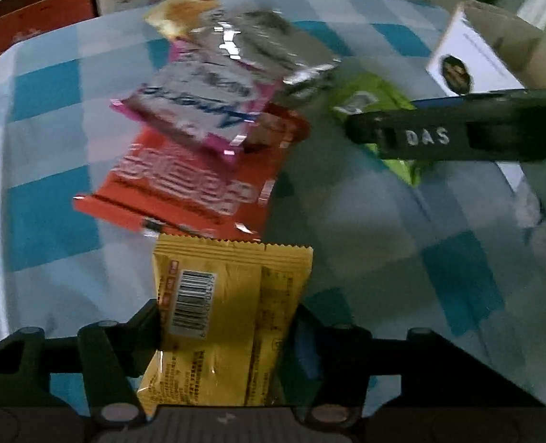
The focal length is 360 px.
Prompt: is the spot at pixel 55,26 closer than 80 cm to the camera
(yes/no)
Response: yes

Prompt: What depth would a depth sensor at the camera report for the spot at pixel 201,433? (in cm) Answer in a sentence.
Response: It's roughly 5.3 cm from the lens.

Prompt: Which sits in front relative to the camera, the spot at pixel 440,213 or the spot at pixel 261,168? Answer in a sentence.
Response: That's the spot at pixel 261,168.

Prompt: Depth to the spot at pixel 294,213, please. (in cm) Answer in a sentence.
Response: It's about 19.1 cm away.

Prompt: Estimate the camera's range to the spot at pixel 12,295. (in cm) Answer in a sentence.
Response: That's 14.2 cm.

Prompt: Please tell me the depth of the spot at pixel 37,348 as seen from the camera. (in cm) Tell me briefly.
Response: Looks like 7.4 cm.

